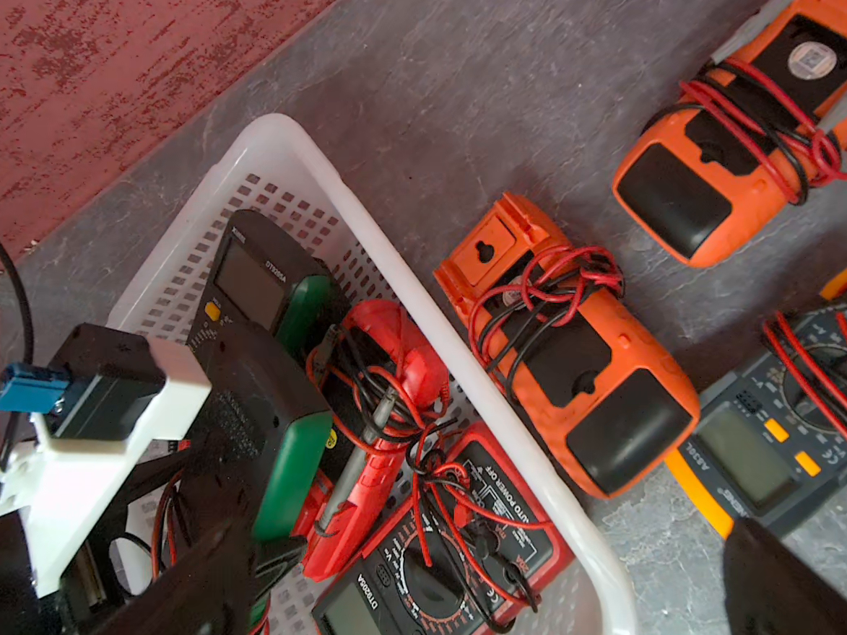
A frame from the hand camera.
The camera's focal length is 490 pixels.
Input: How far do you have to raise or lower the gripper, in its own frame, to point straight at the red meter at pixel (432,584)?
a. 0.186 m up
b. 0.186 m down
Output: b
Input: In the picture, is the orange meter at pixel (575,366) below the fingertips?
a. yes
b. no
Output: b
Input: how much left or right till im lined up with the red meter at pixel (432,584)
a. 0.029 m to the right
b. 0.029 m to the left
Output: b
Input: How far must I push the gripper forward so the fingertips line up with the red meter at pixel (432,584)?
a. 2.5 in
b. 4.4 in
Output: b
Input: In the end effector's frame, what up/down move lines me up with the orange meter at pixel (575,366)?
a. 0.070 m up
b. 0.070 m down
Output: b
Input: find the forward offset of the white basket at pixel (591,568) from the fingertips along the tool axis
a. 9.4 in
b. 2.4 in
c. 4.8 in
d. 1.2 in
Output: b
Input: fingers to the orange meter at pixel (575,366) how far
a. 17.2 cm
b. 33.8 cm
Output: a
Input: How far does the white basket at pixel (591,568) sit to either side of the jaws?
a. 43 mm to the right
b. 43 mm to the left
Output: a
